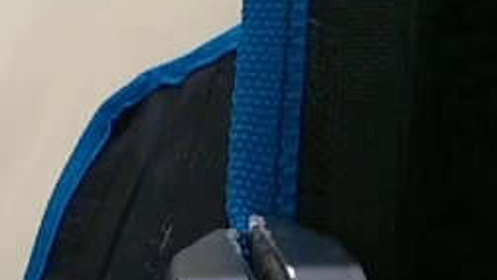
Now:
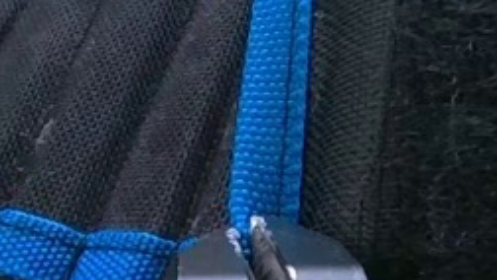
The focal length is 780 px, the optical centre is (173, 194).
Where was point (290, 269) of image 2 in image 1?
on the gripper
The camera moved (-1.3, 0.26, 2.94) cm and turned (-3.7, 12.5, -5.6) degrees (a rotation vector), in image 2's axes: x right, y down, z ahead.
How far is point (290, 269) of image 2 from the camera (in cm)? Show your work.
Same point in image 1: it moves with the camera, so can't triangulate
Depth ≈ 8.1 cm
